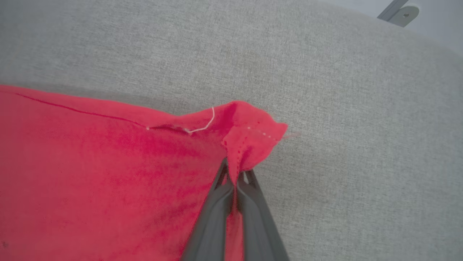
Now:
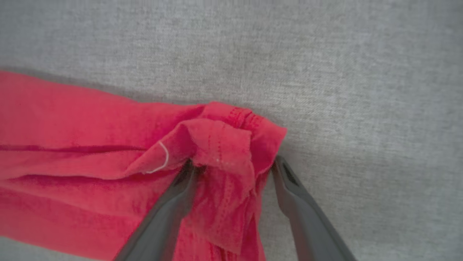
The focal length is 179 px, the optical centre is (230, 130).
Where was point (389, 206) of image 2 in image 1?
out of view
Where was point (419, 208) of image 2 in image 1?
out of view
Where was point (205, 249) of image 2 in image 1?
out of view
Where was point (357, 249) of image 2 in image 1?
out of view
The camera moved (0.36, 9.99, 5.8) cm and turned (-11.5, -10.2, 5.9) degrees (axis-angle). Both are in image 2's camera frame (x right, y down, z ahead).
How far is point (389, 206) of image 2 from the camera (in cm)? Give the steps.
Match in image 1: out of view, so can't triangulate
Depth ≈ 8.8 cm
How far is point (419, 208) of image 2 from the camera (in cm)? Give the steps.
Match in image 1: out of view, so can't triangulate
Depth ≈ 8.7 cm
